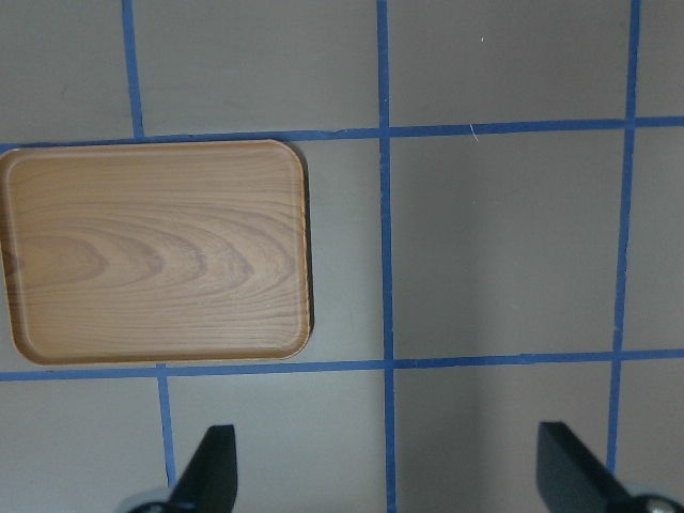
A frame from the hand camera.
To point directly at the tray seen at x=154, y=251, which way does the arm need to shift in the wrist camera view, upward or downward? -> Up.
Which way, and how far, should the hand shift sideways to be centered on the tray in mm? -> 207 millimeters left.
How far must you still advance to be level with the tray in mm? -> 349 millimeters.
